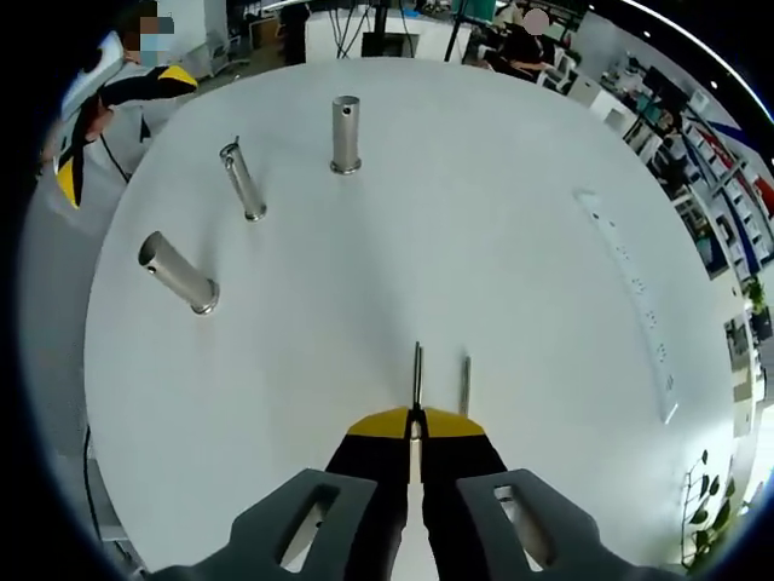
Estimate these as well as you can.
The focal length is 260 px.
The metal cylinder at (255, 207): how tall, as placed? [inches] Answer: It stands 2.5 inches high.
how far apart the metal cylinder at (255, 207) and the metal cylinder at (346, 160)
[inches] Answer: My estimate is 3.1 inches.
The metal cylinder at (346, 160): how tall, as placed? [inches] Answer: I'd say 2.5 inches.
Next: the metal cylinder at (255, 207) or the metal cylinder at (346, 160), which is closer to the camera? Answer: The nearer one is the metal cylinder at (255, 207).
